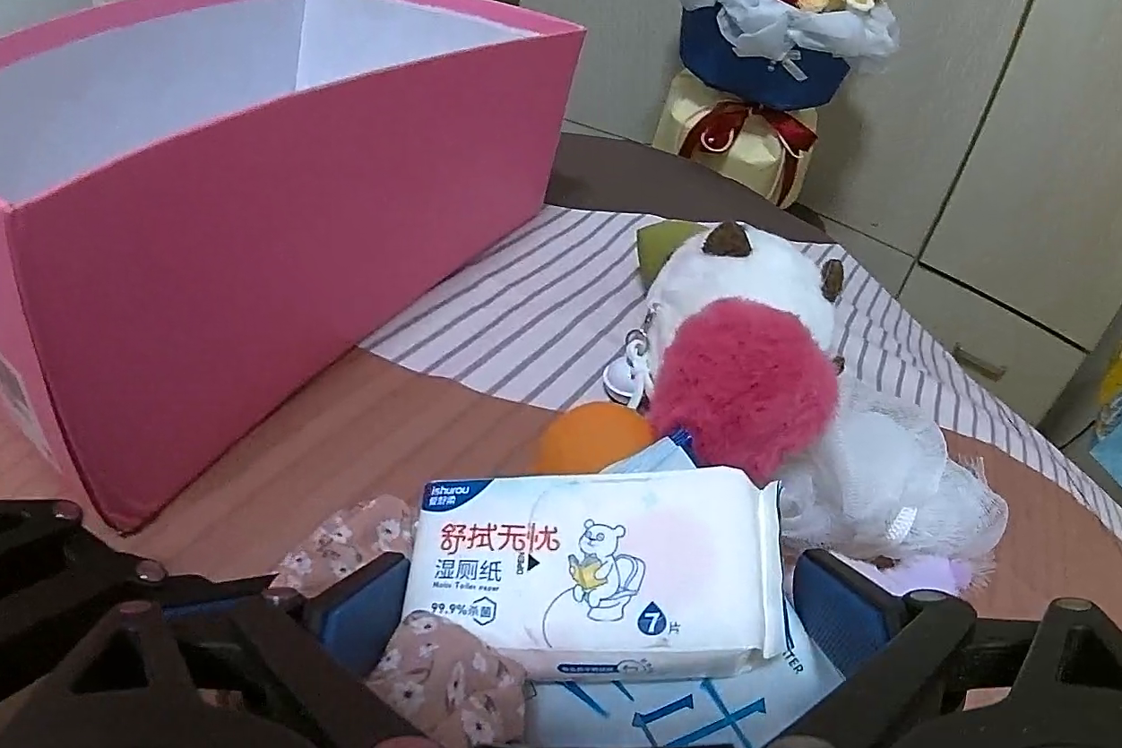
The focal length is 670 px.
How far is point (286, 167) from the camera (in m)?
0.161
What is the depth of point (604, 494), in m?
0.132
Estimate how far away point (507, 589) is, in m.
0.123
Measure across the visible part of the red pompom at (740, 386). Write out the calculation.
Physical span ~ 5.4 cm
Endpoints: (662, 358), (829, 419)
Span in pixels = sqrt((829 - 662)**2 + (419 - 358)**2) = 178 px
